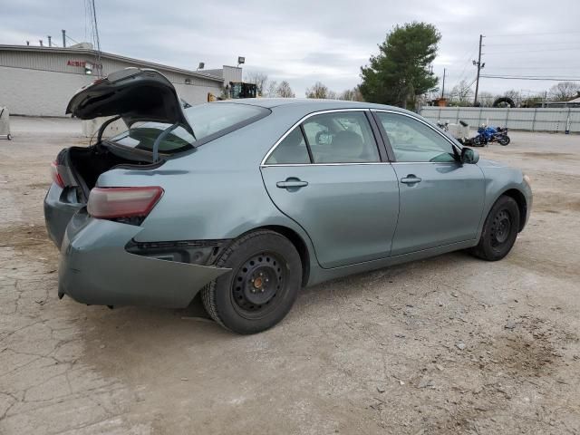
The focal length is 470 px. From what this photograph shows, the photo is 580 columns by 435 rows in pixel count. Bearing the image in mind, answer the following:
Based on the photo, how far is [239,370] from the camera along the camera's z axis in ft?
9.21

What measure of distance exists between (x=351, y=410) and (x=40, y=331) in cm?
211

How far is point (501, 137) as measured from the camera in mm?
22672

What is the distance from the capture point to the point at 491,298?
3.97 metres

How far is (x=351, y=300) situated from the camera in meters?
3.83

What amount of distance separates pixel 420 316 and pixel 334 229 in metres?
0.97

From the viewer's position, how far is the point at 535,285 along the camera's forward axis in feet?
14.0

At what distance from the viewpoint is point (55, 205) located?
337cm

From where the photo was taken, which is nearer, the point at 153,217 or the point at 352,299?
the point at 153,217

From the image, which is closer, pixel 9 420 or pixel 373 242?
pixel 9 420

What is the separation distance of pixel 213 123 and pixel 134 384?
5.76 ft

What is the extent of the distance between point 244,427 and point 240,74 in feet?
139

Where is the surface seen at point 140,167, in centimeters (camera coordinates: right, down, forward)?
(-86, -29, 274)

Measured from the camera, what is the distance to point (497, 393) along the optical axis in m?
2.66

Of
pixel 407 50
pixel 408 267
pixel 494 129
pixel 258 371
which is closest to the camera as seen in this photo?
pixel 258 371

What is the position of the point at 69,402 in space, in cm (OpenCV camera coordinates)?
(-114, 96, 244)

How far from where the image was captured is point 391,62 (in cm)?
4356

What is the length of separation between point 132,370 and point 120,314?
2.53ft

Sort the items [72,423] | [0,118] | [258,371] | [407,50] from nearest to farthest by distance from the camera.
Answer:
1. [72,423]
2. [258,371]
3. [0,118]
4. [407,50]

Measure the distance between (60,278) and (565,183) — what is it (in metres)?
11.1

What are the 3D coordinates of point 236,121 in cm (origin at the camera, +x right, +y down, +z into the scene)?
(-36, -66, 324)

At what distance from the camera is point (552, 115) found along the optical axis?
131 feet

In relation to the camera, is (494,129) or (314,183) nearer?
(314,183)
